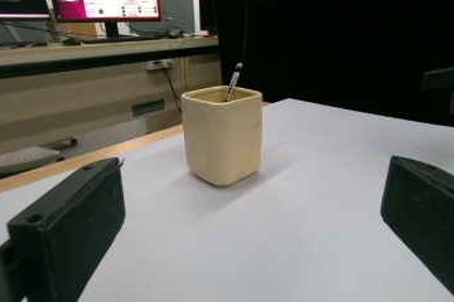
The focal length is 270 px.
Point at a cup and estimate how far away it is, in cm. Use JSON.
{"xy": [223, 134], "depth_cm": 30.8}
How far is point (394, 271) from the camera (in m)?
0.221
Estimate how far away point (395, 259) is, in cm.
23.2
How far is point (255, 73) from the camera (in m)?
1.666
